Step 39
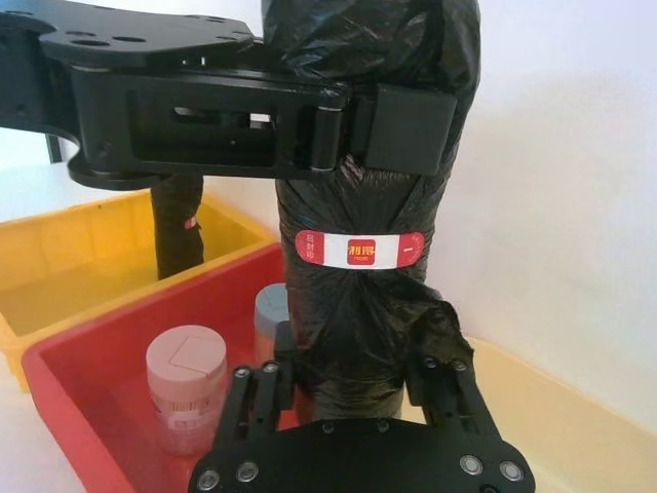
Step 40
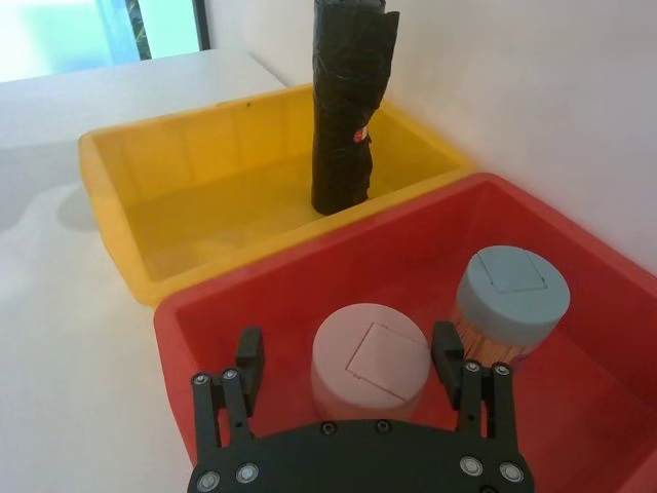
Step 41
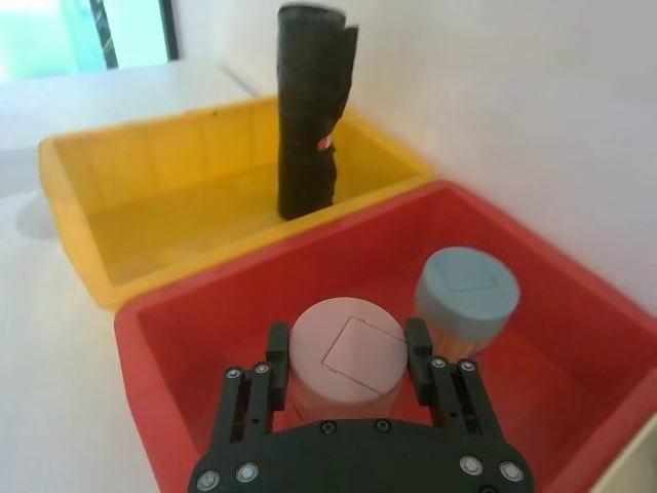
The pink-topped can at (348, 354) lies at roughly 16.2cm from the camera.
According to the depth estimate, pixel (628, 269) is 22.7cm from the camera.
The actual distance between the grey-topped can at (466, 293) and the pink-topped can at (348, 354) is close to 7.2cm.
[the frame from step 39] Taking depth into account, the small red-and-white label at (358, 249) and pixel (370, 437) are 5.3cm apart.
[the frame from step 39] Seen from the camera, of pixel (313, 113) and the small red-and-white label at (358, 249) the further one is the small red-and-white label at (358, 249).
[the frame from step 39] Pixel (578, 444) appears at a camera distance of 26.9cm.
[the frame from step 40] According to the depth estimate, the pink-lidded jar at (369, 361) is 16.0cm from the camera.
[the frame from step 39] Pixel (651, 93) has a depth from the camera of 17.6cm.
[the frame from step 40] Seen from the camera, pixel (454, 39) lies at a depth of 28.5cm.
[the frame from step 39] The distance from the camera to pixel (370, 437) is 11.1cm.
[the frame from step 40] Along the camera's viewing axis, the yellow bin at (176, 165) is 34.9cm out.
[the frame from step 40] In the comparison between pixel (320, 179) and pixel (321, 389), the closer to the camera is pixel (321, 389).
